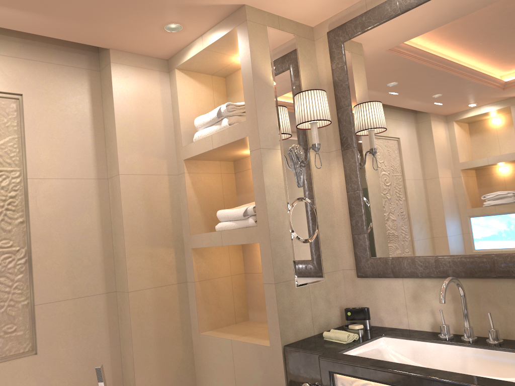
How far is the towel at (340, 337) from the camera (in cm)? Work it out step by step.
Edge pixels: (323, 333), (357, 339)
True size ≈ 16.1 cm
Size in pixels = sqrt((357 - 323)^2 + (339 - 333)^2) = 35 px
Focal length ≈ 450 px
Depth = focal length * true size / size in pixels = 450 * 16.1 / 35 = 207.0 cm
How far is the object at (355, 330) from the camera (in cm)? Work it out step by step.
Edge pixels: (344, 329), (364, 331)
True size ≈ 9.5 cm
Size in pixels = sqrt((364 - 344)^2 + (331 - 329)^2) = 20 px
Depth = focal length * true size / size in pixels = 450 * 9.5 / 20 = 213.8 cm
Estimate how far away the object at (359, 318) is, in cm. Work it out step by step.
Edge pixels: (345, 318), (370, 318)
True size ≈ 12.4 cm
Size in pixels = 370 - 345 = 25 px
Depth = focal length * true size / size in pixels = 450 * 12.4 / 25 = 223.2 cm
